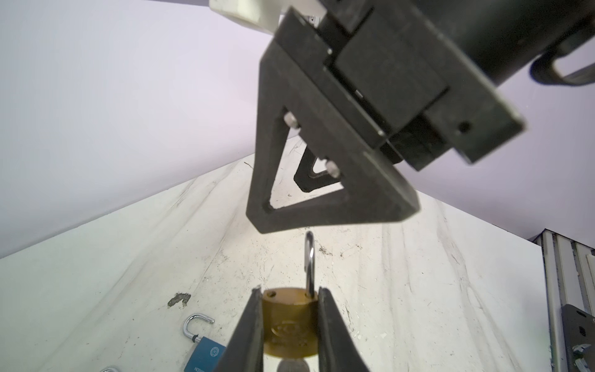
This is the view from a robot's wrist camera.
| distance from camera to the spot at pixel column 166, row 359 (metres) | 0.27 |
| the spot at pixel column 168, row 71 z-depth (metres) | 0.45 |
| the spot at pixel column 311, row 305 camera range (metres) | 0.08 |
